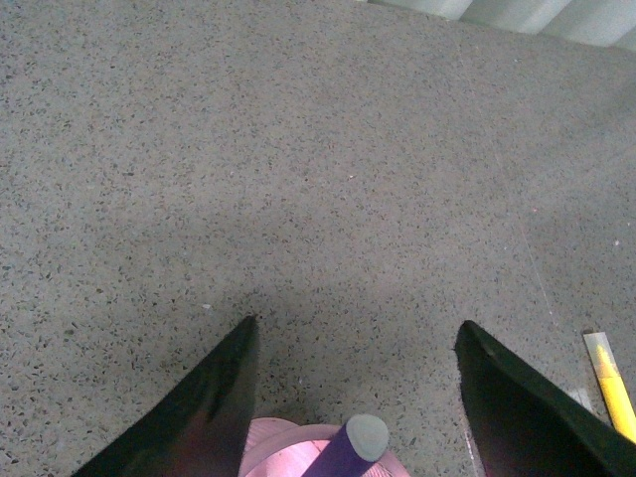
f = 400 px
- Please identify which of the spot at pixel (316, 335) and the spot at pixel (377, 233) is nearest the camera. Use a full sentence.
- Weighing the spot at pixel (316, 335) against the spot at pixel (377, 233) for camera distance, the nearer is the spot at pixel (316, 335).
- For the spot at pixel (376, 64) and the spot at pixel (116, 309), whose distance to the camera is larger? Use a full sentence.
- Between the spot at pixel (116, 309) and the spot at pixel (376, 64), the one that lies farther from the camera is the spot at pixel (376, 64).
- What's the camera's distance to the spot at pixel (292, 61)? Use a full sentence.
- The spot at pixel (292, 61) is at a depth of 13.6 inches.
- The spot at pixel (377, 233) to the spot at pixel (316, 335), how far? Use a full sentence.
- The segment joining the spot at pixel (377, 233) and the spot at pixel (316, 335) has a length of 3.6 inches.
- Find the distance between the spot at pixel (292, 61) and the spot at pixel (314, 152). Use a full sentence.
- The real-world distance between the spot at pixel (292, 61) and the spot at pixel (314, 152) is approximately 3.8 inches.
